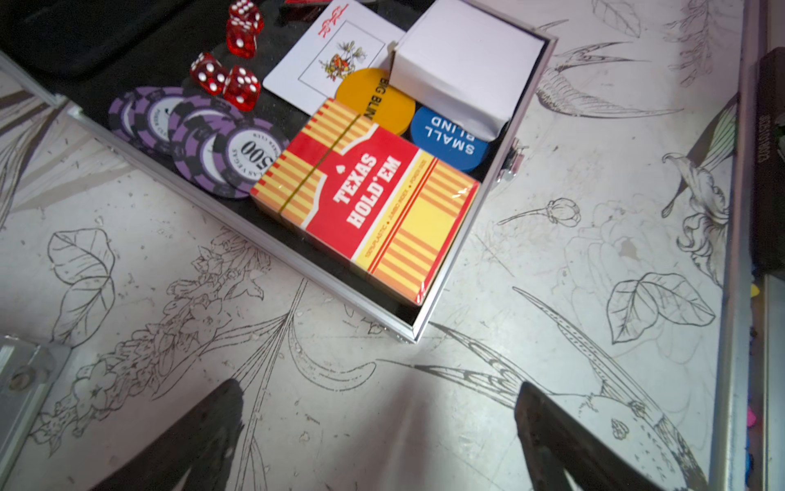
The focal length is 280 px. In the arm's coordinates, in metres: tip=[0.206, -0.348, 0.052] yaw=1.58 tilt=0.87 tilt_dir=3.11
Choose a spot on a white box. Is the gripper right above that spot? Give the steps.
White box: pixel (463, 59)
Where the gripper would land: (376, 388)
Error right in the picture ≈ 0.046 m
Error up in the picture ≈ 0.158 m
Picture right, in the arm's axes = (cos(yaw), sin(yaw)) = (cos(1.58), sin(1.58)) = (-0.009, 1.000)
Picture up, in the arm's axes = (-sin(yaw), cos(yaw)) = (-1.000, -0.009)
Move = error right × picture right + error up × picture up = 0.046 × (-0.009, 1.000) + 0.158 × (-1.000, -0.009) = (-0.158, 0.045) m
Goal = tip + move = (0.206, -0.348) + (-0.158, 0.045) = (0.048, -0.303) m
Distance to move = √((-0.158)² + 0.045²) = 0.164 m
Lined up (within 0.02 m)? 0.164 ≥ 0.02, so no
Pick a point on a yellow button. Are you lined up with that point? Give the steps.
Yellow button: pixel (369, 102)
Where the gripper would land: (376, 388)
Error right in the picture ≈ -0.006 m
Error up in the picture ≈ 0.143 m
Picture right, in the arm's axes = (cos(yaw), sin(yaw)) = (cos(1.58), sin(1.58)) = (-0.009, 1.000)
Picture up, in the arm's axes = (-sin(yaw), cos(yaw)) = (-1.000, -0.009)
Move = error right × picture right + error up × picture up = -0.006 × (-0.009, 1.000) + 0.143 × (-1.000, -0.009) = (-0.143, -0.007) m
Goal = tip + move = (0.206, -0.348) + (-0.143, -0.007) = (0.063, -0.355) m
Distance to move = √((-0.143)² + (-0.007)²) = 0.143 m
Lined up (within 0.02 m)? 0.143 ≥ 0.02, so no
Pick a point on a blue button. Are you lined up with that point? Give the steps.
Blue button: pixel (446, 135)
Where the gripper would land: (376, 388)
Error right in the picture ≈ 0.038 m
Error up in the picture ≈ 0.124 m
Picture right, in the arm's axes = (cos(yaw), sin(yaw)) = (cos(1.58), sin(1.58)) = (-0.009, 1.000)
Picture up, in the arm's axes = (-sin(yaw), cos(yaw)) = (-1.000, -0.009)
Move = error right × picture right + error up × picture up = 0.038 × (-0.009, 1.000) + 0.124 × (-1.000, -0.009) = (-0.124, 0.037) m
Goal = tip + move = (0.206, -0.348) + (-0.124, 0.037) = (0.082, -0.311) m
Distance to move = √((-0.124)² + 0.037²) = 0.129 m
Lined up (within 0.02 m)? 0.129 ≥ 0.02, so no
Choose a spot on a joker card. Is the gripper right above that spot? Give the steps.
Joker card: pixel (331, 51)
Where the gripper would land: (376, 388)
Error right in the picture ≈ -0.030 m
Error up in the picture ≈ 0.183 m
Picture right, in the arm's axes = (cos(yaw), sin(yaw)) = (cos(1.58), sin(1.58)) = (-0.009, 1.000)
Picture up, in the arm's axes = (-sin(yaw), cos(yaw)) = (-1.000, -0.009)
Move = error right × picture right + error up × picture up = -0.030 × (-0.009, 1.000) + 0.183 × (-1.000, -0.009) = (-0.183, -0.032) m
Goal = tip + move = (0.206, -0.348) + (-0.183, -0.032) = (0.023, -0.380) m
Distance to move = √((-0.183)² + (-0.032)²) = 0.186 m
Lined up (within 0.02 m)? 0.186 ≥ 0.02, so no
